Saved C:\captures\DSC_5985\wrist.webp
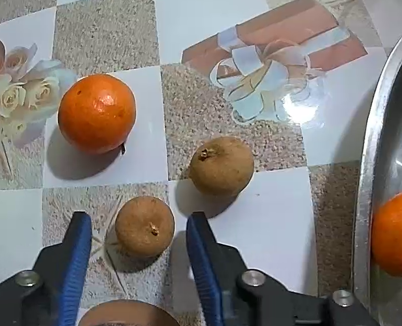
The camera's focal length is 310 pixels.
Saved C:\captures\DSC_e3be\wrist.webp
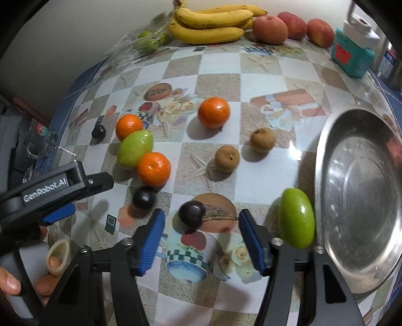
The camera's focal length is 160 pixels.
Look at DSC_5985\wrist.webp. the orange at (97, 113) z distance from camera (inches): 4.8
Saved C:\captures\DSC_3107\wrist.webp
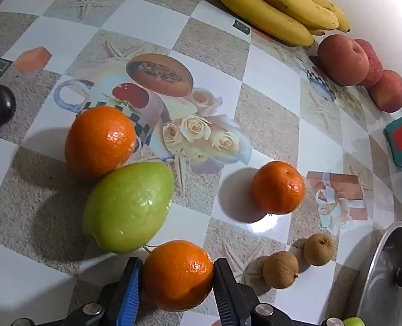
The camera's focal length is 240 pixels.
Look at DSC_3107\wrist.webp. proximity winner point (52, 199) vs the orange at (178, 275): orange at (178, 275)
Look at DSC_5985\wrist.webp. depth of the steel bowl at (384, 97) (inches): 4.5
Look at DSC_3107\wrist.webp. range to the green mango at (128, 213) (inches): 3.9
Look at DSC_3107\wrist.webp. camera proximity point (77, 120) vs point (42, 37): point (77, 120)
